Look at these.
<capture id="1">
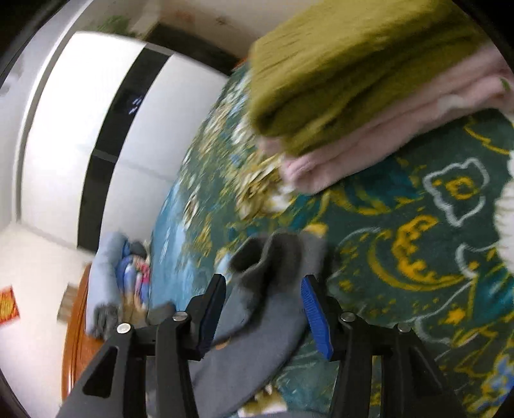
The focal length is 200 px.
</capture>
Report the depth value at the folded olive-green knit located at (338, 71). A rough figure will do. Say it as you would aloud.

nine centimetres

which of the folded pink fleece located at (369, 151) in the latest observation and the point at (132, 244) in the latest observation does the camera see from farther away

the point at (132, 244) in the latest observation

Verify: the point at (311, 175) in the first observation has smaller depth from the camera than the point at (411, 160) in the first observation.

no

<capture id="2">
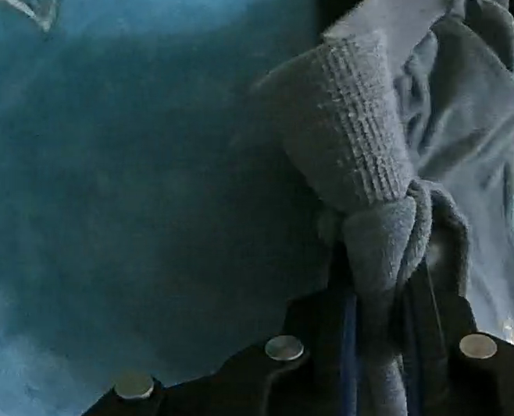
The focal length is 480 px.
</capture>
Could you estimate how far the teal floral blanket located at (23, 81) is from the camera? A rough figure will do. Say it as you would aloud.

sixteen centimetres

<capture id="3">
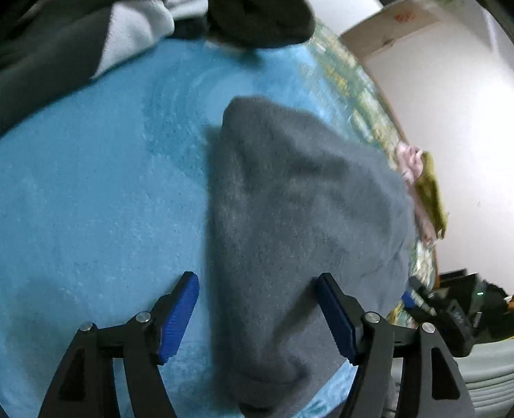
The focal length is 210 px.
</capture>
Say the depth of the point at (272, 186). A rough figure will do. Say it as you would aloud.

thirteen centimetres

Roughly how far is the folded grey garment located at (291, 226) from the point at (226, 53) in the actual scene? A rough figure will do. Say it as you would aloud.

twenty-three centimetres

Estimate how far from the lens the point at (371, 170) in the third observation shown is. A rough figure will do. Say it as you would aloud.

sixteen centimetres

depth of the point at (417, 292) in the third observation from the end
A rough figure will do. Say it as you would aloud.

ten centimetres

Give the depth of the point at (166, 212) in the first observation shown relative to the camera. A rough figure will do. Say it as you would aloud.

one hundred twenty-three centimetres

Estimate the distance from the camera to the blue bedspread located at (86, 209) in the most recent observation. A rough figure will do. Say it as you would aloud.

nine centimetres

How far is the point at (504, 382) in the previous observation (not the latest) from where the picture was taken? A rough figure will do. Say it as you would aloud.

six centimetres

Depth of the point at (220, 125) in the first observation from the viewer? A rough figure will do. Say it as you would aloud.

seventy-two centimetres

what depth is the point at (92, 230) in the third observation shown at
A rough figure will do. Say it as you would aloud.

nine centimetres

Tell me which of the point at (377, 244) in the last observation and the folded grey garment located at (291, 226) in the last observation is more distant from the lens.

the point at (377, 244) in the last observation

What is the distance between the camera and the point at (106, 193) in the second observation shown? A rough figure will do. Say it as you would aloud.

twenty centimetres

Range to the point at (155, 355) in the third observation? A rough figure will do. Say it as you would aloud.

five centimetres

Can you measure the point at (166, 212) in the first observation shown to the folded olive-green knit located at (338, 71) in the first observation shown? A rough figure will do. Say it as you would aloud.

one hundred thirty-two centimetres

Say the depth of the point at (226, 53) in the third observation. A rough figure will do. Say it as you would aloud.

twenty-one centimetres

